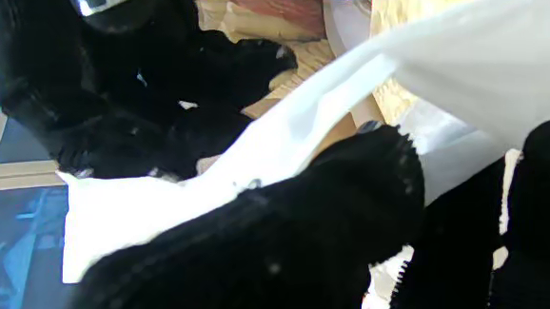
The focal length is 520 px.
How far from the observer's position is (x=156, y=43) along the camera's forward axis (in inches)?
8.25

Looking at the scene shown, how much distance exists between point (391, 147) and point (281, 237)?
1.25 inches

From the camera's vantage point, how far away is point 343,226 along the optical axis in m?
0.074

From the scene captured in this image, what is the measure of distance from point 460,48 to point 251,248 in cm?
7.0

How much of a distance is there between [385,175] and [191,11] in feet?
0.530

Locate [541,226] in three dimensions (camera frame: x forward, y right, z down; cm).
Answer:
(9.4, 5.2, 1.4)

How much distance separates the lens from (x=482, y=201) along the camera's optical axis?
0.118 metres

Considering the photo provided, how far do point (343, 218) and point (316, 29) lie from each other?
1.098m

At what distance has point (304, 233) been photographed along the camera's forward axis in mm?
69

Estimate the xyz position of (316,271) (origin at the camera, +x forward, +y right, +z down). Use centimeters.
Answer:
(6.7, 0.6, 1.5)

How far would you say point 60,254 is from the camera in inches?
23.87

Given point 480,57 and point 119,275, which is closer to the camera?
point 119,275

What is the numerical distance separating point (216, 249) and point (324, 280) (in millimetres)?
15

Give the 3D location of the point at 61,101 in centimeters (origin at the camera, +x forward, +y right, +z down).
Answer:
(18.2, -6.5, -1.6)

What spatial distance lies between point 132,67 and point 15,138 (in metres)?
0.652

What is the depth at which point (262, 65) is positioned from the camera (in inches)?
8.45

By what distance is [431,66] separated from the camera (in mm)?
112

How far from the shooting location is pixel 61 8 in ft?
0.605

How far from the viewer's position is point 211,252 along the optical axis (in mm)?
64
